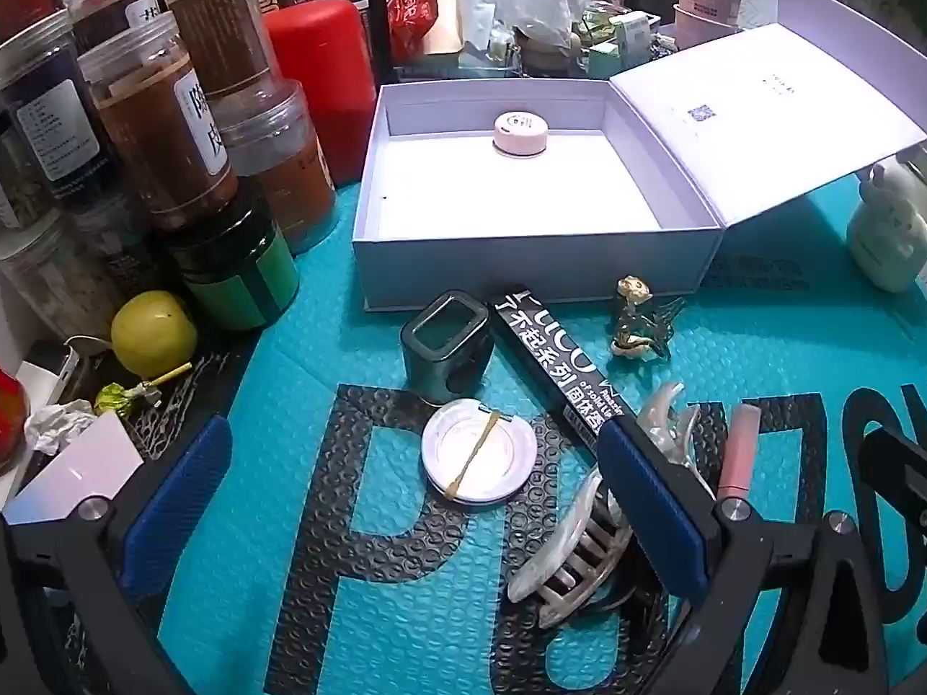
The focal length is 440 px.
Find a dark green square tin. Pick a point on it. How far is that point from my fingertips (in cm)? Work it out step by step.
Where the fingertips would meet: at (408, 400), depth ~ 13.1 cm
Dark green square tin: at (445, 346), depth ~ 20.3 cm
Ahead = object depth - fingertip depth = 20.3 - 13.1 = 7.2 cm
Right of the fingertips ~ 1.7 cm
Down from the fingertips ~ -0.6 cm
Distance = sqrt(ahead**2 + right**2 + down**2) = sqrt(7.2**2 + 1.7**2 + (-0.6)**2) = 7.4 cm
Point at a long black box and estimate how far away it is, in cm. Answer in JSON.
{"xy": [563, 367], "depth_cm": 21.4}
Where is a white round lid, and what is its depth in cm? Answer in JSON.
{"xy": [486, 454], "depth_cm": 19.5}
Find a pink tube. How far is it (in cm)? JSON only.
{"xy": [739, 449], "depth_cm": 15.1}
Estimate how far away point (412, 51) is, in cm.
43.8
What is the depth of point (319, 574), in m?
0.170
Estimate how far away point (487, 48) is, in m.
0.445
